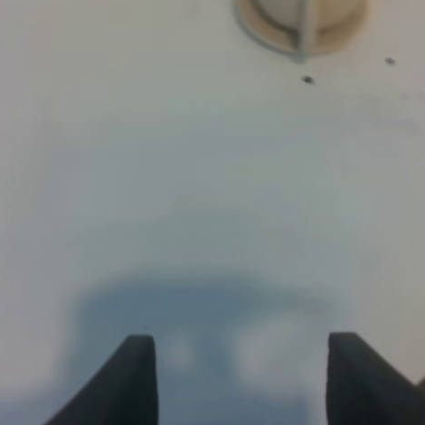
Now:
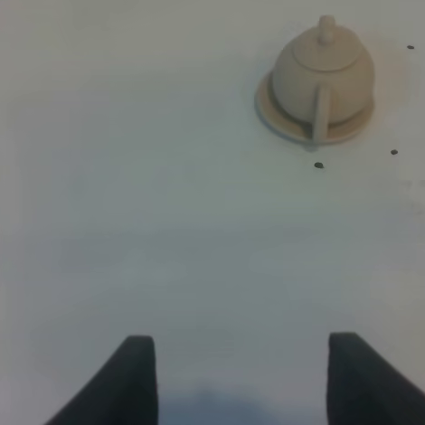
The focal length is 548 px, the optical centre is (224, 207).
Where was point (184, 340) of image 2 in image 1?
[168, 279]
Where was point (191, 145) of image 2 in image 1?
[164, 59]
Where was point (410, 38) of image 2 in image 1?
out of view
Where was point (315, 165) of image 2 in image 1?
[303, 79]
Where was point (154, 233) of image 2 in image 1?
[128, 164]
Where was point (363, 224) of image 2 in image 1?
[356, 145]
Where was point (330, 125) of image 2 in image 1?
[319, 31]
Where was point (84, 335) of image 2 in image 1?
[60, 278]
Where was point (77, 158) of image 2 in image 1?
[36, 79]
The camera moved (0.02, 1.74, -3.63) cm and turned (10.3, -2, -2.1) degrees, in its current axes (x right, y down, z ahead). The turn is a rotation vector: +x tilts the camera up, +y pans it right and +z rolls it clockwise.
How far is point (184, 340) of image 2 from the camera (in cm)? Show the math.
Match in image 1: (168, 279)
Lens distortion: small
Corrected for the turn = (168, 279) rotated by (-10.3, 2, 2.1) degrees = (181, 381)
Shift in y = 381 - 340 = 41 px
Pixels from centre = 381 - 207 = 174 px
Depth = (focal length · move down - pixels from centre · move ahead) / shift = (548 · 1.74 - 174 · (-3.63)) / 41 = (953.52 - (-631.62)) / 41 = 1585.14 / 41 = 38.7 cm
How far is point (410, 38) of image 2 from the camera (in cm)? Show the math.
Match in image 1: out of view, so can't triangulate
Depth by eye ≈ 56.5 cm
